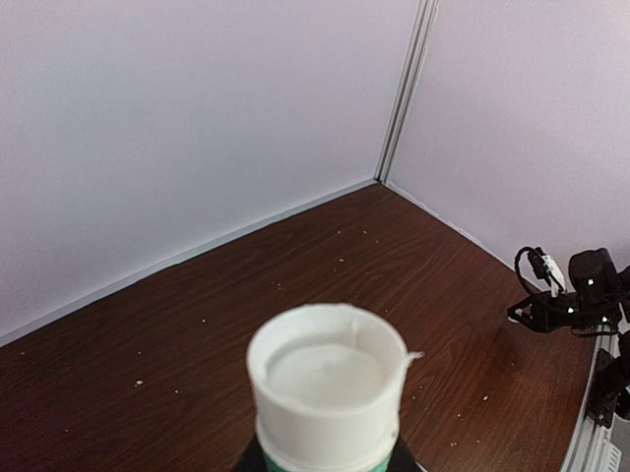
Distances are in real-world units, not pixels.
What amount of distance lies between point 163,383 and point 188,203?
0.986 ft

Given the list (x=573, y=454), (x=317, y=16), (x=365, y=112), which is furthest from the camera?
(x=365, y=112)

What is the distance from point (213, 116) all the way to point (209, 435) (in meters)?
0.459

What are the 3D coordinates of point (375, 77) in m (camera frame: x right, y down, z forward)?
(0.121, -0.391, 0.695)

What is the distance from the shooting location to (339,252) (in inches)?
25.47

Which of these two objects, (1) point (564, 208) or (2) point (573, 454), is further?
(1) point (564, 208)

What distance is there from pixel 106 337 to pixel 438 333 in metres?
0.530

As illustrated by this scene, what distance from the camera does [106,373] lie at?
37.1 centimetres

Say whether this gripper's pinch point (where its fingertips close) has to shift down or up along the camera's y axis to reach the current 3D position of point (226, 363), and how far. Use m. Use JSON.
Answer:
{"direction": "down", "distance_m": 0.109}

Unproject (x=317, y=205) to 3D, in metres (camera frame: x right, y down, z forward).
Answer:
(-0.014, -0.095, 0.764)

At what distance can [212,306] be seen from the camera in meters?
0.498

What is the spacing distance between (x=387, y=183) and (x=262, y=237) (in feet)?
1.499

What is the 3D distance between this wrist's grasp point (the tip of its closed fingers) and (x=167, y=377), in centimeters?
38.6

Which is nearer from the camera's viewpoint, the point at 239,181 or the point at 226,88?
the point at 226,88

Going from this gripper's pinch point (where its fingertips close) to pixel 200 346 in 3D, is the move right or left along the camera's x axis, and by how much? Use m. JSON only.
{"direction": "left", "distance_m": 0.178}

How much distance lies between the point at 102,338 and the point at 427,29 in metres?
0.930

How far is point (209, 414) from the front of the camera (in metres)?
0.366

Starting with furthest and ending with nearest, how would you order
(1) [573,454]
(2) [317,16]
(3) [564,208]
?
1. (3) [564,208]
2. (2) [317,16]
3. (1) [573,454]

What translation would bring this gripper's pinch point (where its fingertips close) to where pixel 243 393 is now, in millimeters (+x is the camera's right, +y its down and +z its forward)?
(-106, 141, 305)

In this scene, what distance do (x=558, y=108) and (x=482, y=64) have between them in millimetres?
200

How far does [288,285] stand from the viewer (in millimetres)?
559

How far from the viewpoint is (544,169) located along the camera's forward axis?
0.613m

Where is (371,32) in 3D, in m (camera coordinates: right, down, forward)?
(0.103, -0.455, 0.604)

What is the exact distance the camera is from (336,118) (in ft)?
2.252

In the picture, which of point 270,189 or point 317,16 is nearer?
point 317,16

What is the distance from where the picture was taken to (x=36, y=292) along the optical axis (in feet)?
1.262

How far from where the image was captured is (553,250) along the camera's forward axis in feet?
2.153
